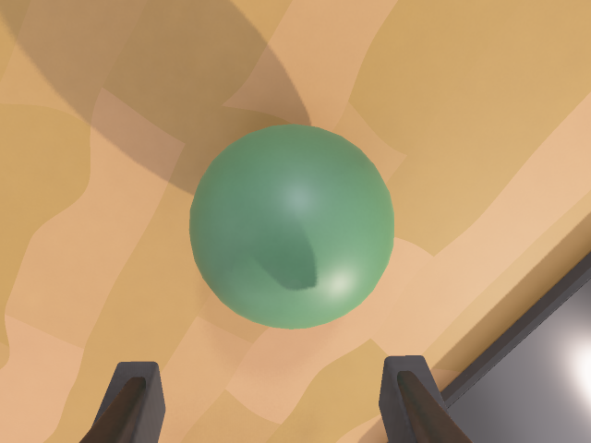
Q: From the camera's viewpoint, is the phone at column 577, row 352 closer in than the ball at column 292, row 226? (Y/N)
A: N
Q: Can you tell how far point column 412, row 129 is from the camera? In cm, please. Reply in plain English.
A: 14.2 centimetres.
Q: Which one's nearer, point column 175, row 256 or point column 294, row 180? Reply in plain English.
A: That would be point column 294, row 180.
